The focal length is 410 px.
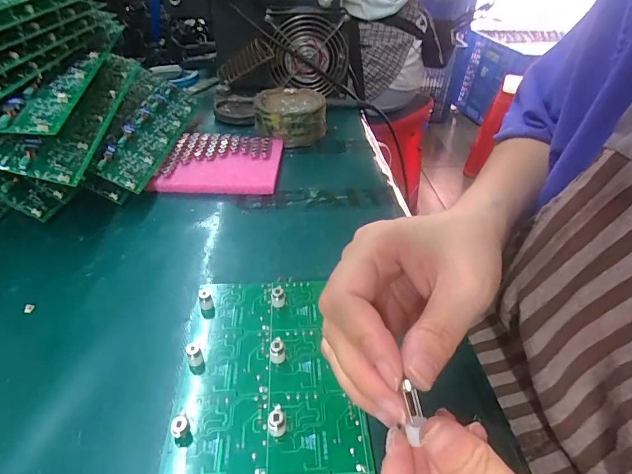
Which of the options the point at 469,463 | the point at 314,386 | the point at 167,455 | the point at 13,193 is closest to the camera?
the point at 469,463

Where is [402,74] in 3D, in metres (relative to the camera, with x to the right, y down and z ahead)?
(0.229, -0.430, 1.079)

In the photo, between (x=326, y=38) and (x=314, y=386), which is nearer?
(x=314, y=386)

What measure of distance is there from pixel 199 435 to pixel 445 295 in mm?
150

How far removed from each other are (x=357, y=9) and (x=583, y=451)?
1048 millimetres

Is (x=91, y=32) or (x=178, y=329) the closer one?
(x=178, y=329)

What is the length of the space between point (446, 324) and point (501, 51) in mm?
2076

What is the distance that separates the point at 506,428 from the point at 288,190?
0.287 meters

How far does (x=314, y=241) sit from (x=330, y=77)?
1.066 feet

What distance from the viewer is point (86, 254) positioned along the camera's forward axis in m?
0.339

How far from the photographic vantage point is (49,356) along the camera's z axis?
26.2cm

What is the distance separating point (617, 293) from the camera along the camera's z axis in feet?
0.695

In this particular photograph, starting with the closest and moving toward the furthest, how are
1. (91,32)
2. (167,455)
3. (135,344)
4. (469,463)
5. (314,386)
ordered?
(469,463) → (167,455) → (314,386) → (135,344) → (91,32)

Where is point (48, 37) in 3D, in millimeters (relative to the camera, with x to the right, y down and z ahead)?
(-244, -182, 370)

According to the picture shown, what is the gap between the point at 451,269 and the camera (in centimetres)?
18.9

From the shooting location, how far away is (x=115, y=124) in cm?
41.8

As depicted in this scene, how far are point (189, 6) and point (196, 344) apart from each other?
0.491m

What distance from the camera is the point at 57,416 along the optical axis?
0.230 m

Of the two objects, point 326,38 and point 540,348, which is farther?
point 326,38

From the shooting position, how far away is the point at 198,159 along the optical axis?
0.445 m

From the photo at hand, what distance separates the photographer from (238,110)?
1.835 feet

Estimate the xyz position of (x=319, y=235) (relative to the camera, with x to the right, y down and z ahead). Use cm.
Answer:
(0.3, -0.1, 37.5)

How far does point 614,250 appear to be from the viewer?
0.210 metres
